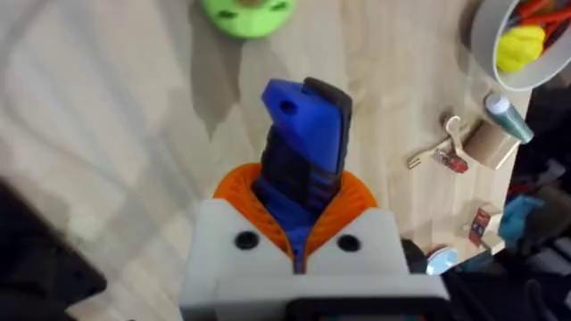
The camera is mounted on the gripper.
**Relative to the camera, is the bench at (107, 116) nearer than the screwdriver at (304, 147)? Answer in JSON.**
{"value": false}

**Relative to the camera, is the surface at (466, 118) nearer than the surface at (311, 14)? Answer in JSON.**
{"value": false}

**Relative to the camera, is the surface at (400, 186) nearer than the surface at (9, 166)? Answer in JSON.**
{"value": false}

